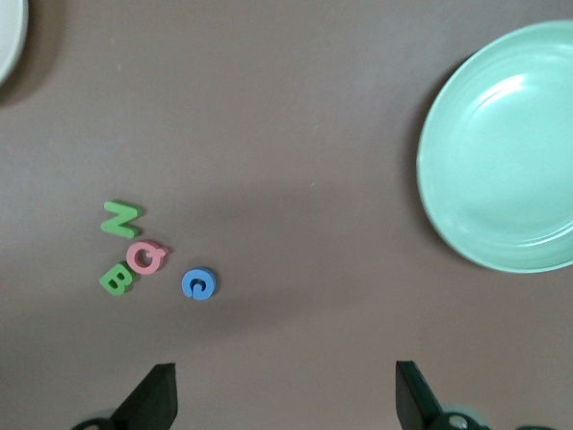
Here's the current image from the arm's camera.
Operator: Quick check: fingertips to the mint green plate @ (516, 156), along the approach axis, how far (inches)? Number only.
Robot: 6.6
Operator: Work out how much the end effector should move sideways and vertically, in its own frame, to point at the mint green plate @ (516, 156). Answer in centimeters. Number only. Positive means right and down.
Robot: 19.1, -10.7
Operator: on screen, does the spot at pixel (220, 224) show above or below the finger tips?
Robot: above
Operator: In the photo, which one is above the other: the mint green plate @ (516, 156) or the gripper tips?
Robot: the mint green plate @ (516, 156)
